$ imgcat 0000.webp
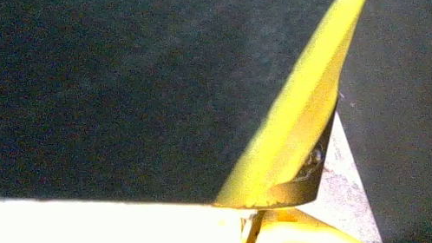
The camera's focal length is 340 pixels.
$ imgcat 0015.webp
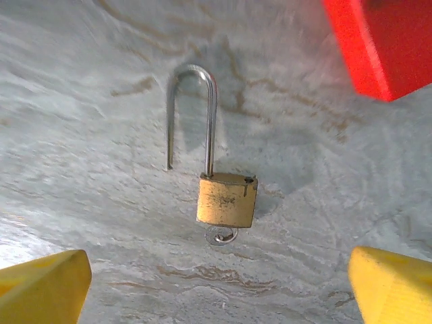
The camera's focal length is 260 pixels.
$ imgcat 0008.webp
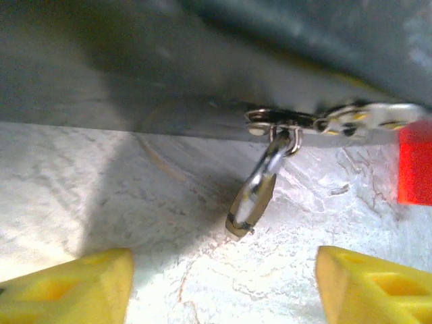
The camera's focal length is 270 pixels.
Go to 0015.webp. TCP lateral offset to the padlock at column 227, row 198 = right by 0.5 centimeters
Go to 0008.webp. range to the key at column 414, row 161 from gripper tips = 22.8 centimeters
